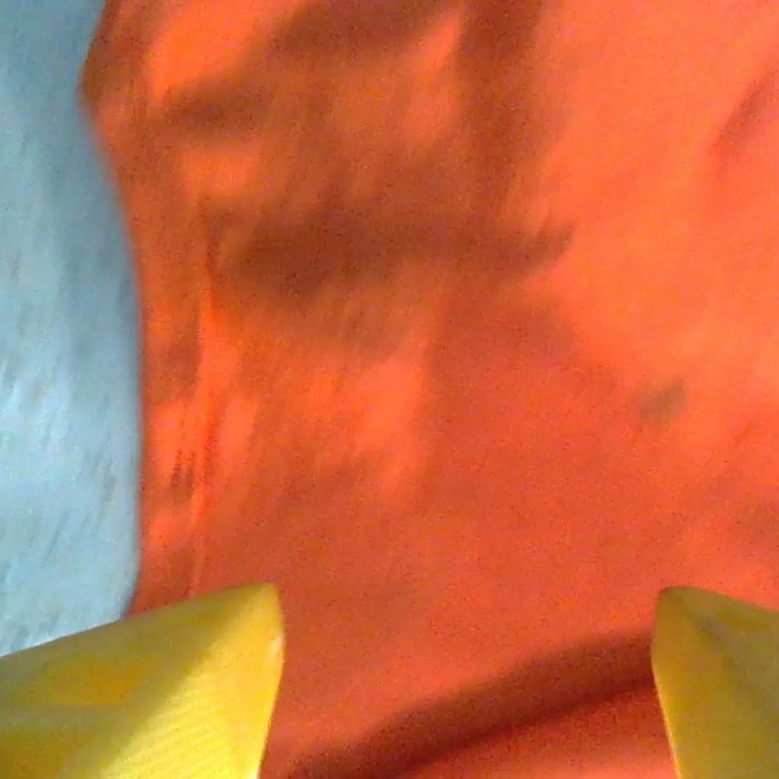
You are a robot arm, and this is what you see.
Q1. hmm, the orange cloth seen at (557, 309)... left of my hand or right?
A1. right

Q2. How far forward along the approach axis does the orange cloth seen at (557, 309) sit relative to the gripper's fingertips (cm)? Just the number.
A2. 9.4

